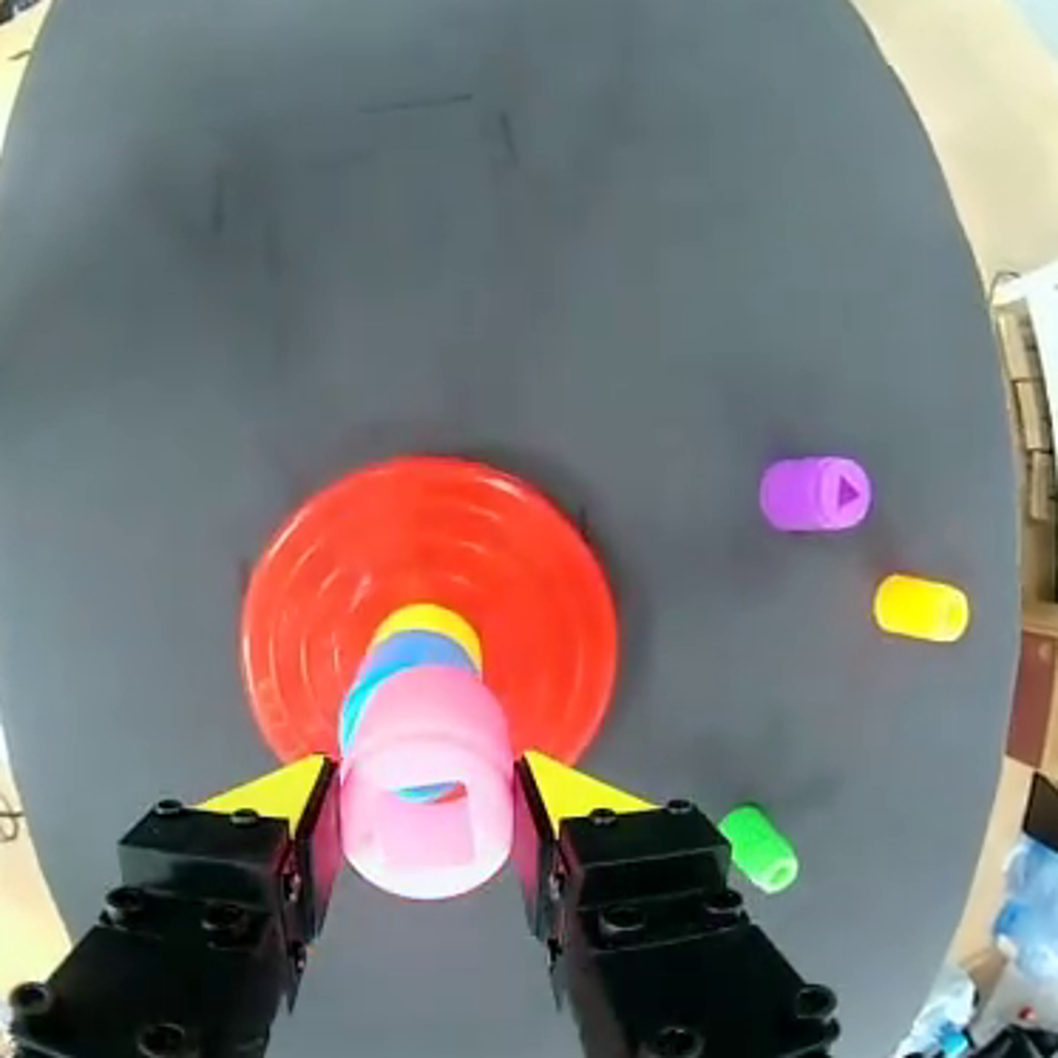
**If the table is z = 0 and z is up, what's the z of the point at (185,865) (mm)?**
198 mm

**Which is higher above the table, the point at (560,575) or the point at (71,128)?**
The point at (560,575)

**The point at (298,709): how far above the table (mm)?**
27 mm

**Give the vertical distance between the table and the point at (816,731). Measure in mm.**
0 mm

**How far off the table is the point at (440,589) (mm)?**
27 mm

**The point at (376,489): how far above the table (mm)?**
26 mm

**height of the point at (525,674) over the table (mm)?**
25 mm

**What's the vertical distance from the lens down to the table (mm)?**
274 mm

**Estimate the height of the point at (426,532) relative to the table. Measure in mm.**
27 mm

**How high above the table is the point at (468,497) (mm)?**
25 mm

